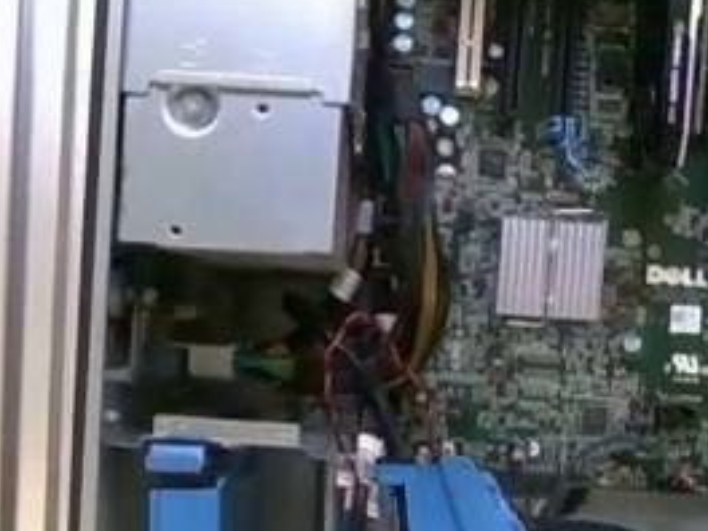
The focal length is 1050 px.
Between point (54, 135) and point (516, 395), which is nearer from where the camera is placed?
point (516, 395)

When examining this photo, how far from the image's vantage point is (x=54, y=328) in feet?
1.561

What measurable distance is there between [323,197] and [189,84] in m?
0.050

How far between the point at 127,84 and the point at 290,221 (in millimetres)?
61

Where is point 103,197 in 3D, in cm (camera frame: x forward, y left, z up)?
(30.5, 7.2, 1.9)

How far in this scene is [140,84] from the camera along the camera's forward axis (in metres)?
0.309

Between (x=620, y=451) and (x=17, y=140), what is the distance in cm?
30.1

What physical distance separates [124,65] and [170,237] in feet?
0.165

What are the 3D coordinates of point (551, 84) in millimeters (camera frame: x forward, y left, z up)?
(452, -83, 76)

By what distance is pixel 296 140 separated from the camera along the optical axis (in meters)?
0.308

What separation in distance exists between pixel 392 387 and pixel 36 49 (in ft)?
0.745

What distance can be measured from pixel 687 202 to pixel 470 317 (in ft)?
0.344

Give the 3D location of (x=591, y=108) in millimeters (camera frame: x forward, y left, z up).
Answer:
(453, -101, 66)

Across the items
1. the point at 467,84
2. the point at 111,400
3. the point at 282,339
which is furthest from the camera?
the point at 467,84

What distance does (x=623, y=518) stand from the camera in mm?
452

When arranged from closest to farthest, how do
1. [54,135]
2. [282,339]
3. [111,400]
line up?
[111,400], [282,339], [54,135]

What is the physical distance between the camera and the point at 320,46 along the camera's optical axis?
1.015ft

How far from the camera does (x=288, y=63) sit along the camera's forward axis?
30.9cm

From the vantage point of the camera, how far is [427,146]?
384mm

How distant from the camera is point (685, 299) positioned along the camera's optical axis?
449 millimetres

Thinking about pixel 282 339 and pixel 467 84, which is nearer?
pixel 282 339

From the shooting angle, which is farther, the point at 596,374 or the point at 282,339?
the point at 596,374

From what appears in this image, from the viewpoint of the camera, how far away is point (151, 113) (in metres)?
0.309
